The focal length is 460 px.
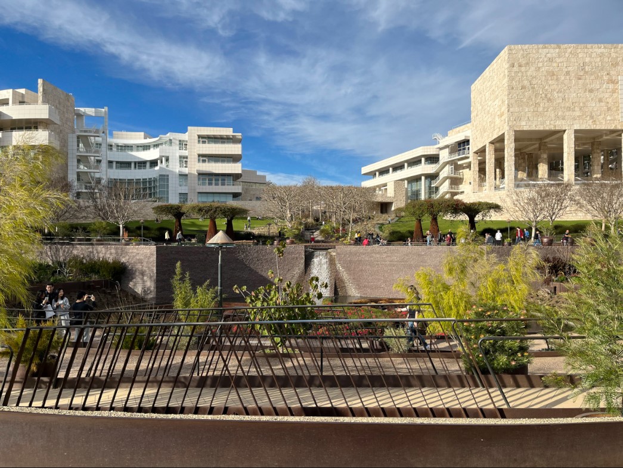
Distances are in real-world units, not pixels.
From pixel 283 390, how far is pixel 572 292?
13.7 ft

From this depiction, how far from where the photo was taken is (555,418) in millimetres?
5344

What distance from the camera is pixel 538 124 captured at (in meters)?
46.9

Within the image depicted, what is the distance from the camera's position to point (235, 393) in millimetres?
6758

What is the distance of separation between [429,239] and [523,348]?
24.8 meters

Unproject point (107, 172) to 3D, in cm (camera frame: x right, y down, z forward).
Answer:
(-3014, -910, 6812)

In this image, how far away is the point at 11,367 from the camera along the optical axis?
8.70 metres

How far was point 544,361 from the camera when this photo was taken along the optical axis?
9766 mm

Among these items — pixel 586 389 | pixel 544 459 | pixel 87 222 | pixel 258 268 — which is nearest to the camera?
pixel 544 459

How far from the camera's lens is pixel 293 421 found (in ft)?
14.9

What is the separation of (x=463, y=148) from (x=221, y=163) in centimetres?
3555

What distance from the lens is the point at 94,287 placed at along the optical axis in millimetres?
24453

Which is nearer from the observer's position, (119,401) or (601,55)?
(119,401)

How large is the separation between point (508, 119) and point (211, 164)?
129 feet

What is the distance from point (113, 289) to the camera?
26.0 metres

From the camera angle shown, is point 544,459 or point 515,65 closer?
point 544,459

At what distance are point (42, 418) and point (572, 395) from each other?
620 cm

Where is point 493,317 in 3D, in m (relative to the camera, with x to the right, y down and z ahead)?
(3.65, 1.67, 9.27)

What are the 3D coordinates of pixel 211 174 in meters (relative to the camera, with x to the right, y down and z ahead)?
(-14.37, -8.56, 66.69)

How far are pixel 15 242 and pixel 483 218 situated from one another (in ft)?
134

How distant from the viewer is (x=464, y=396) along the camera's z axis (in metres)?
6.54

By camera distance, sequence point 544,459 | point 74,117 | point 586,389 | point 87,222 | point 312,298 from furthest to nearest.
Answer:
point 74,117, point 87,222, point 312,298, point 586,389, point 544,459

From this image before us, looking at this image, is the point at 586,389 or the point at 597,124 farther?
the point at 597,124
